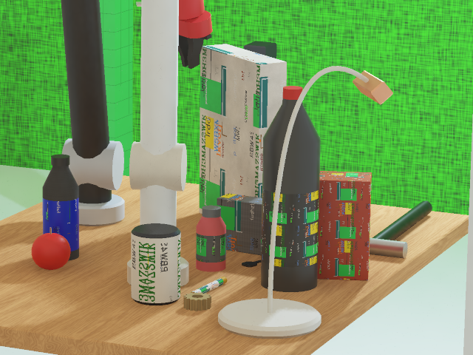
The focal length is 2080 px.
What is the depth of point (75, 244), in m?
3.353
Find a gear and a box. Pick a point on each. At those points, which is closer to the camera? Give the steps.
Gear: at (197, 302), depth: about 308.6 cm
Box: at (236, 119), depth: about 351.4 cm
Compare the depths: 308.6 < 351.4
Closer: gear
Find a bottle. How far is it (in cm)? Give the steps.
Pixel: (211, 240)
Edges: (211, 205), (211, 271)
Size in the image = 271 - 205 = 66 px
Physical size: about 10.3 cm
Depth = focal length * physical size / size in the image = 2080 * 10.3 / 66 = 324.6 cm
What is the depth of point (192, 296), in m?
3.108
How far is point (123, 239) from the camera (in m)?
3.481
